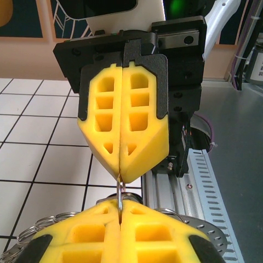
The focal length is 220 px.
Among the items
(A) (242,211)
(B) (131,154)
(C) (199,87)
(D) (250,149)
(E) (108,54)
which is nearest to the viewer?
(B) (131,154)

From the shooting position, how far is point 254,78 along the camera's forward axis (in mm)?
697

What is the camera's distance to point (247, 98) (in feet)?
2.142

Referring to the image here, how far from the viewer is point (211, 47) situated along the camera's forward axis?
39.3cm

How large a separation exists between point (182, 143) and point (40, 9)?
552 mm

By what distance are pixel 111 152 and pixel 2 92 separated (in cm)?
62.3

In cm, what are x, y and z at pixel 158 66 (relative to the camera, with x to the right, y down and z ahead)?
(1.6, -3.7, 12.4)

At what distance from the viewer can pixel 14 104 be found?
1.844 feet

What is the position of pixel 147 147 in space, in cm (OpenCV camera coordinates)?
(0.8, 0.8, 11.2)

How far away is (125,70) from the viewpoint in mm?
128

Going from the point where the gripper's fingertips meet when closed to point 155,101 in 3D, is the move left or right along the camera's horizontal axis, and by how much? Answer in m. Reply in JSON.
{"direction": "right", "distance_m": 0.018}

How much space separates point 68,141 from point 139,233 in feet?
1.385

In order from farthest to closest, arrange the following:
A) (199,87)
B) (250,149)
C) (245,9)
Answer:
(245,9) → (250,149) → (199,87)

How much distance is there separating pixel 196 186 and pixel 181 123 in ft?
0.389

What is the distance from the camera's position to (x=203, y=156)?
461mm

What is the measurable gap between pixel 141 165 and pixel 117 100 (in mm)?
38

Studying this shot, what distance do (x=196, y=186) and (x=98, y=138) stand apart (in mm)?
332

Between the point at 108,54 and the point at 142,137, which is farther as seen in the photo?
the point at 108,54

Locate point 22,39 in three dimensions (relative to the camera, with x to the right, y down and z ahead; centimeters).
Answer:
(-34.6, -29.3, 65.9)

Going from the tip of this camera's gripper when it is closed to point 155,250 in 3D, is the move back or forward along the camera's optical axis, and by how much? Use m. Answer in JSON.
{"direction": "back", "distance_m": 0.034}

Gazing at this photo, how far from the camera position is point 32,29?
0.643 m

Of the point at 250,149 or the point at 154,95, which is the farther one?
the point at 250,149

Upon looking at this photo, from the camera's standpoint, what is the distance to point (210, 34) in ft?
1.233

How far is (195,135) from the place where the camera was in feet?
1.689

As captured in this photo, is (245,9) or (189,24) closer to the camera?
(189,24)

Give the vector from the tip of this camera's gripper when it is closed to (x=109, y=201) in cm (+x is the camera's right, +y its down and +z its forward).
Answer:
(-0.3, -0.6, -0.7)

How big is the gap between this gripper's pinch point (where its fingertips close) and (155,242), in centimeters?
3.4
